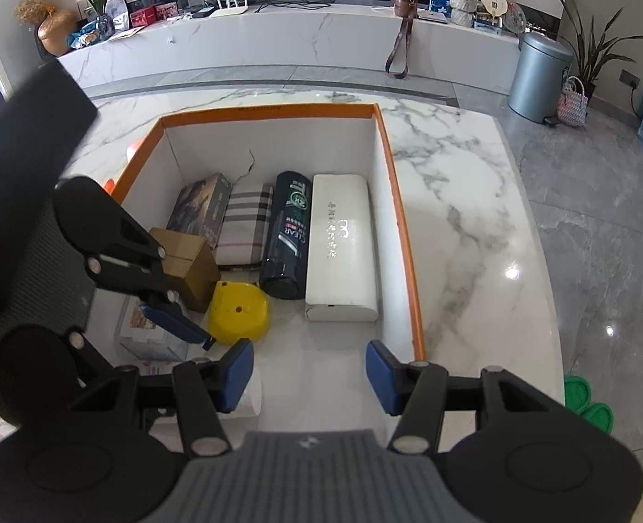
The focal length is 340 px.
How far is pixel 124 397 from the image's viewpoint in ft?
0.224

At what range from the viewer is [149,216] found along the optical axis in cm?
29.0

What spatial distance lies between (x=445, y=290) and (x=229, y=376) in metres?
0.255

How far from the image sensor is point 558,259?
2.761 feet

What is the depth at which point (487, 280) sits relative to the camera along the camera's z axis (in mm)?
316

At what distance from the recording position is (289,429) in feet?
0.786

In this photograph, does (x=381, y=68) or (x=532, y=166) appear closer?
(x=532, y=166)

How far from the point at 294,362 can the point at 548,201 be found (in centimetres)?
110.8

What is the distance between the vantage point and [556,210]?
0.958 m

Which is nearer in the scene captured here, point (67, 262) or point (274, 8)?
point (67, 262)

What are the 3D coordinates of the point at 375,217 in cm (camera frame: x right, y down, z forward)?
(5.3, -4.3, 33.5)

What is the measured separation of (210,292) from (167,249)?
5.5cm

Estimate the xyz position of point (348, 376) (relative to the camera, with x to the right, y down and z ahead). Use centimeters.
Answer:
(2.2, 9.2, 26.4)

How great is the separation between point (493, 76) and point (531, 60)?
11.45 inches

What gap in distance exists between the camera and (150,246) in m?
0.190

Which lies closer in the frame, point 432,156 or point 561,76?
point 432,156

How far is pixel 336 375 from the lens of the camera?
10.43 inches
